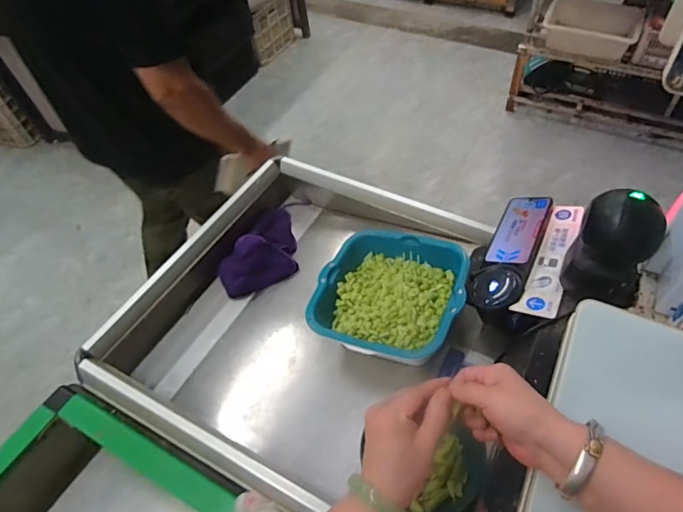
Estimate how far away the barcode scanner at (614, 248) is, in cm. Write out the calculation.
Opposite edges: (627, 188), (578, 302)
Physical size parallel to the image plane ≈ 16.1 cm
Size in pixels = √((627 - 578)² + (302 - 188)²) = 124 px
Focal length ≈ 460 px
Distance = focal length · physical size / size in pixels = 460 · 16.1 / 124 = 59.7 cm
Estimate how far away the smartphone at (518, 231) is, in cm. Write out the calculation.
Opposite edges: (534, 197), (505, 264)
Physical size parallel to the image plane ≈ 12.2 cm
Size in pixels = √((534 - 505)² + (264 - 197)²) = 73 px
Distance = focal length · physical size / size in pixels = 460 · 12.2 / 73 = 76.9 cm
